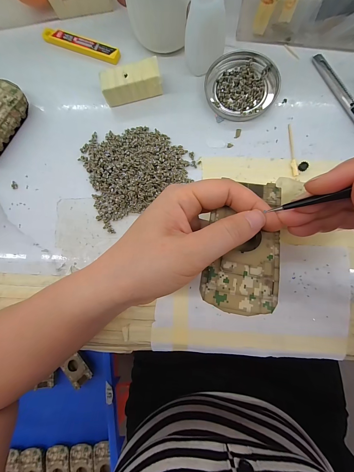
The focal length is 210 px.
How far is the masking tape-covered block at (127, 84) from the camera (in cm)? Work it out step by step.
Endpoints: (101, 90), (160, 75)
True size ≈ 6.8 cm
Size in the image = √((160 - 101)² + (90 - 75)²) = 61 px
Depth = focal length × true size / size in the image = 210 × 6.8 / 61 = 23.4 cm
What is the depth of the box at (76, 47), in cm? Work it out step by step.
Endpoints: (42, 32), (120, 58)
True size ≈ 10.0 cm
Size in the image = √((120 - 42)² + (58 - 32)²) = 82 px
Depth = focal length × true size / size in the image = 210 × 10.0 / 82 = 25.6 cm
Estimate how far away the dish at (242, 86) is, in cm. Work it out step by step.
Endpoints: (204, 85), (280, 85)
True size ≈ 8.5 cm
Size in the image = 280 - 204 = 76 px
Depth = focal length × true size / size in the image = 210 × 8.5 / 76 = 23.5 cm
